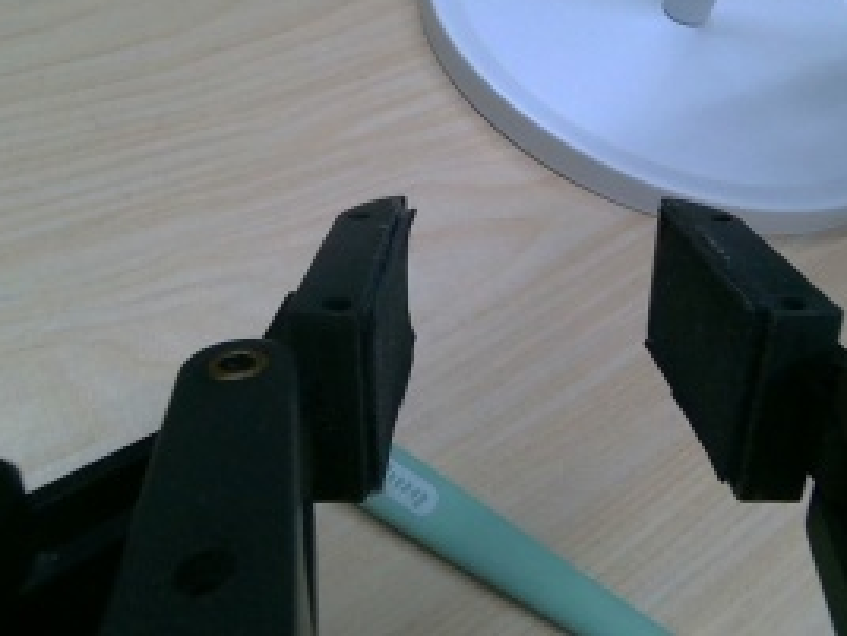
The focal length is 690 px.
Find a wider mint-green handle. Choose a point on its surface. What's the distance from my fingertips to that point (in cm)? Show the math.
Where the fingertips would meet: pixel (547, 269), depth ≈ 11.2 cm
Wider mint-green handle: pixel (425, 504), depth ≈ 14.7 cm
Forward = object depth − fingertip depth = 14.7 − 11.2 = 3.5 cm
Right of the fingertips ≈ -2.3 cm
Down from the fingertips ≈ 5.1 cm
Total distance = √(forward² + right² + down²) = √(3.5² + (-2.3)² + 5.1²) = 6.6 cm
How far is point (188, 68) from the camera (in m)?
0.218
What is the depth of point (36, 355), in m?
0.156
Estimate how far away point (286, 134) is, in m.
0.210
